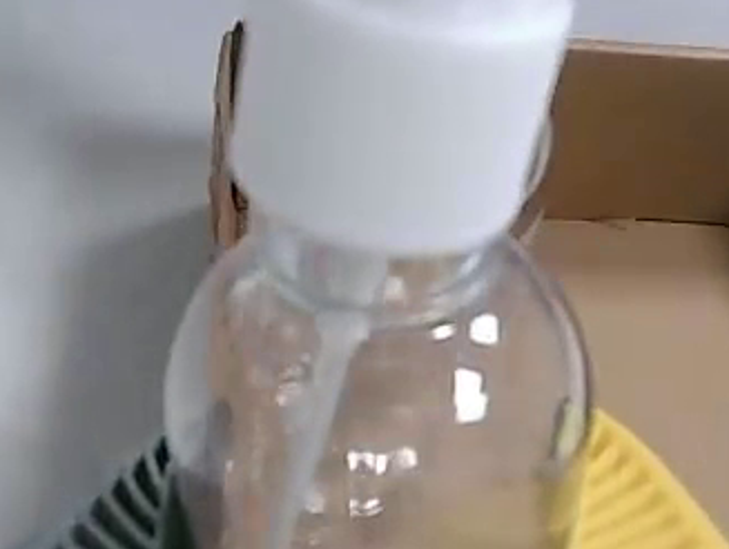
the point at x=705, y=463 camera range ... 21.1 cm.
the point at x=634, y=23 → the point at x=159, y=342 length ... 18.2 cm.
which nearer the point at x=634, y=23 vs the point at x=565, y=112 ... The point at x=565, y=112.
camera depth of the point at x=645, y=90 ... 22.6 cm.
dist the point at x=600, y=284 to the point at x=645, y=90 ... 4.6 cm.
